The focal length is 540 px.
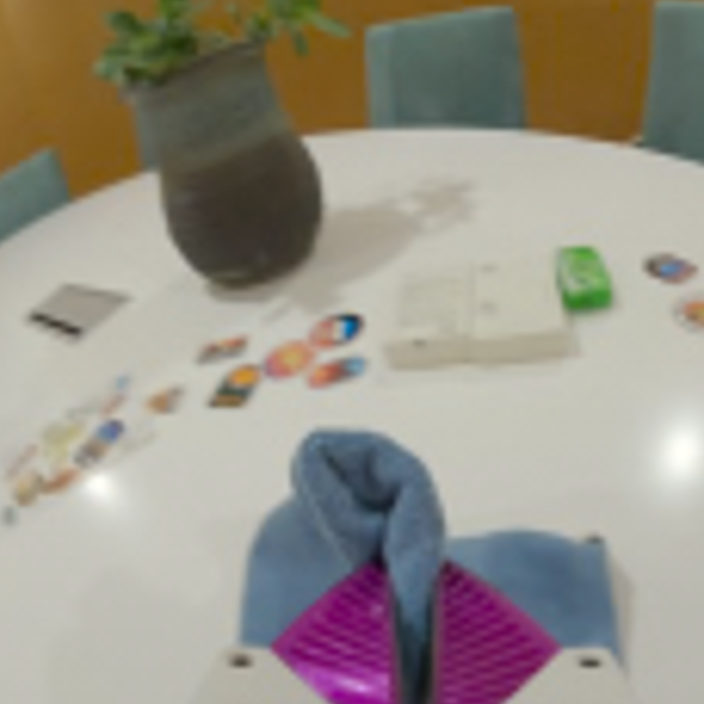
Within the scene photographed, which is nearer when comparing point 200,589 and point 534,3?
point 200,589

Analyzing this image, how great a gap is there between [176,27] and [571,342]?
513 mm

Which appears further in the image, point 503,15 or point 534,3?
point 534,3

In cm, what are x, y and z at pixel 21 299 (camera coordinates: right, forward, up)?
(-73.2, 102.0, 11.4)

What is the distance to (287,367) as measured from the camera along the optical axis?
1.684 feet

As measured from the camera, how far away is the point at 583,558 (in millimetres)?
255

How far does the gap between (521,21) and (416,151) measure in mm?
1818

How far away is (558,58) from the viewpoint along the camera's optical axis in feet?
7.056

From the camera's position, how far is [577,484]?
1.036 feet

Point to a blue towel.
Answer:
(478, 571)

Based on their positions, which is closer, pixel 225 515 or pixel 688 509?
pixel 688 509

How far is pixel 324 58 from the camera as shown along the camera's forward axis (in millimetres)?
2681

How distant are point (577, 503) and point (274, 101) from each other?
1.740 feet

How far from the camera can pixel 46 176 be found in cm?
176.5

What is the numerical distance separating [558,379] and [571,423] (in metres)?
0.047

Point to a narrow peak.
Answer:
[342, 490]

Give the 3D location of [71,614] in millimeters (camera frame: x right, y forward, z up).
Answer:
(-226, 342, -201)

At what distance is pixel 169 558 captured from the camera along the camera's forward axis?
0.365m

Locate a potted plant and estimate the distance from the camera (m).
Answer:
(219, 138), 0.552 m

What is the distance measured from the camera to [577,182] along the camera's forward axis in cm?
66.8
